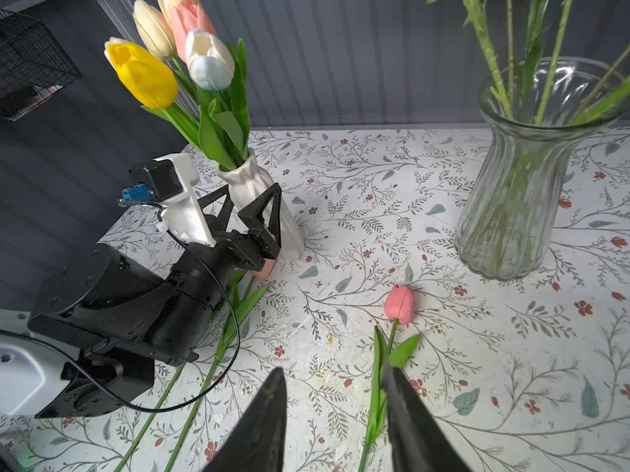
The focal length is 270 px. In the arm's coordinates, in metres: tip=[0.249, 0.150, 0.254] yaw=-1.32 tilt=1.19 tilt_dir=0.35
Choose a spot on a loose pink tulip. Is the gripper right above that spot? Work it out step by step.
Loose pink tulip: pixel (399, 302)
Going straight down, the gripper lands at: (397, 445)
Offset right in the picture: about 0.023 m
Offset up in the picture: about 0.127 m
Picture right, in the arm's axes = (cos(yaw), sin(yaw)) = (cos(-1.32), sin(-1.32)) = (0.248, -0.969)
Picture up, in the arm's axes = (-sin(yaw), cos(yaw)) = (0.969, 0.248)
Move = offset right * picture right + offset up * picture up = 0.023 * (0.248, -0.969) + 0.127 * (0.969, 0.248) = (0.129, 0.009) m
Target = tip + move = (0.249, 0.150) + (0.129, 0.009) = (0.378, 0.159) m
Length of the move = sqrt(0.129^2 + 0.009^2) = 0.129 m
Lined up (within 0.02 m)? 0.129 >= 0.02, so no
